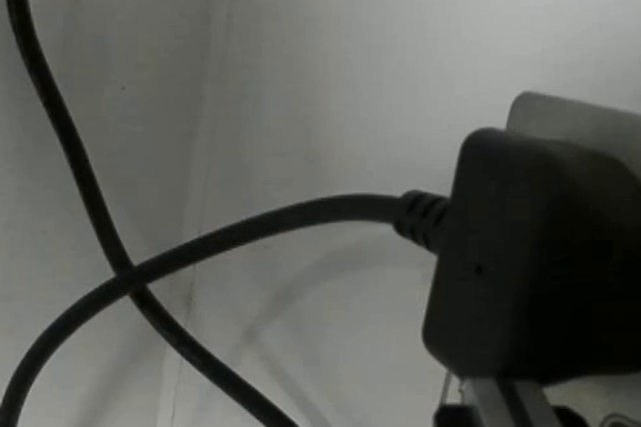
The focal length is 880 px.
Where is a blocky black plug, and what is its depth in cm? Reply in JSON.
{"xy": [565, 292], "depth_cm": 15.9}
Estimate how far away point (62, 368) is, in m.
0.343
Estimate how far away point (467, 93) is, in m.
0.210
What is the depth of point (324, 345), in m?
0.269
